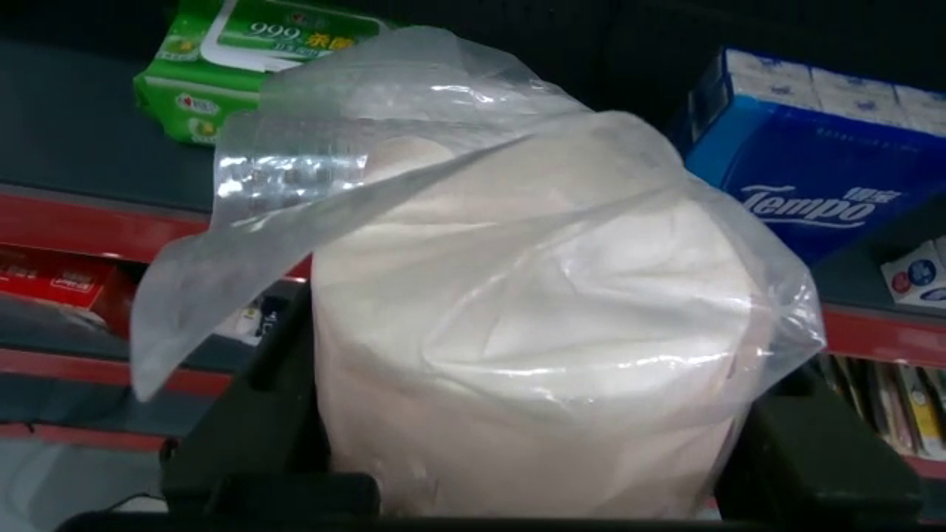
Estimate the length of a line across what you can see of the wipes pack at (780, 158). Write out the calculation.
Physical size ≈ 17.1 cm
Opposite edges: (671, 135), (934, 191)
Apparent size = √((934 - 671)² + (191 - 135)²) = 269 px
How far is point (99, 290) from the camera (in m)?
0.612
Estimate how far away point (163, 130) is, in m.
0.374
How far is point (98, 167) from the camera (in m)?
0.351
